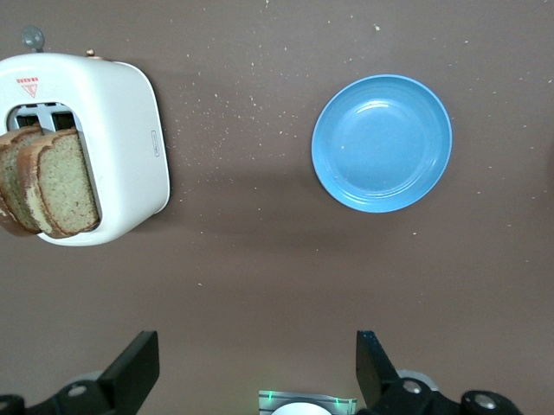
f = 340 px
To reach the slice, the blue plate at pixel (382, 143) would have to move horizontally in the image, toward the left.
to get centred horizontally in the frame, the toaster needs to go right.
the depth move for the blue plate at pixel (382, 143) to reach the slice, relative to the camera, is closer
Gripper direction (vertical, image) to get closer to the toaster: up.
